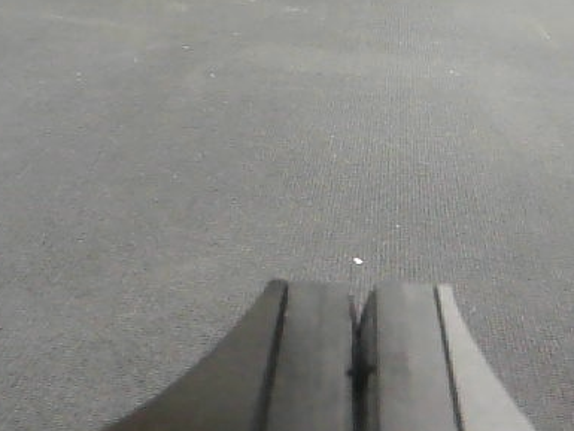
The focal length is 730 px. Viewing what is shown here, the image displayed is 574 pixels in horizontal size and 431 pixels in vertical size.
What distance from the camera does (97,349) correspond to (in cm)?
31.0

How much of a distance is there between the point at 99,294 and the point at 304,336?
0.259 meters

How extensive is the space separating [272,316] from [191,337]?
0.723ft

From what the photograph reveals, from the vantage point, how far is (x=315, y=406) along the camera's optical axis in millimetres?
83

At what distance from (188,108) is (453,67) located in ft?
0.917

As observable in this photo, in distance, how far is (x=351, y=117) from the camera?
0.558 m

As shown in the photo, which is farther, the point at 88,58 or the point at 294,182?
the point at 88,58

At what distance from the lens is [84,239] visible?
0.383 m

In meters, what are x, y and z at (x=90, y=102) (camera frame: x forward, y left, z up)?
(0.545, 0.143, 0.083)

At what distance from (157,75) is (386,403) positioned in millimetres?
547

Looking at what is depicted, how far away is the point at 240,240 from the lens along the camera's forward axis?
39.1 cm

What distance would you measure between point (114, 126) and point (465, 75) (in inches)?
13.06

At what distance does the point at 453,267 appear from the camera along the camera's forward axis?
382mm

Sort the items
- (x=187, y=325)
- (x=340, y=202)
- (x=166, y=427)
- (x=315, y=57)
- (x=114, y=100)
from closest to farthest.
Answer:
1. (x=166, y=427)
2. (x=187, y=325)
3. (x=340, y=202)
4. (x=114, y=100)
5. (x=315, y=57)

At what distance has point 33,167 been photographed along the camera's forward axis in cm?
44.7

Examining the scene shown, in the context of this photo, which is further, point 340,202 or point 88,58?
point 88,58

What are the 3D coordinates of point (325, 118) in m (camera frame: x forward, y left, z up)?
(0.551, -0.029, 0.074)

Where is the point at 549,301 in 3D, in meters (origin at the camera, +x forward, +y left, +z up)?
(0.361, -0.130, -0.043)

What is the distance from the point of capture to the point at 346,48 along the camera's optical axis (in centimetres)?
71.5

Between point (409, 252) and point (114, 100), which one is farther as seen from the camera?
point (114, 100)

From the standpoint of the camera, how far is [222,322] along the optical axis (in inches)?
12.96

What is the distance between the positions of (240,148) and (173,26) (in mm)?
291

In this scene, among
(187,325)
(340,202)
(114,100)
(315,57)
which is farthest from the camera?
(315,57)
